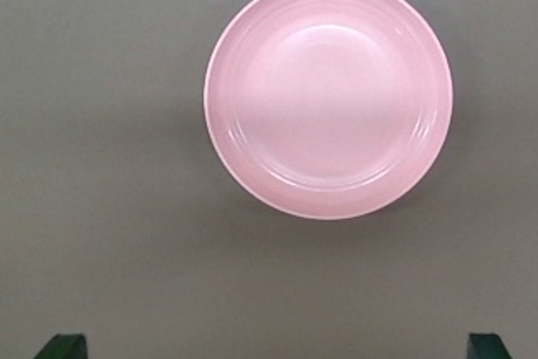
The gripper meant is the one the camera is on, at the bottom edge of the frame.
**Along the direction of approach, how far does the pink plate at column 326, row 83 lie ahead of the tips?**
approx. 0.37m

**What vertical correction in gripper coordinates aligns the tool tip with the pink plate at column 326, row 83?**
up by 0.05m

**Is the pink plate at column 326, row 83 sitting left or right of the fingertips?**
right

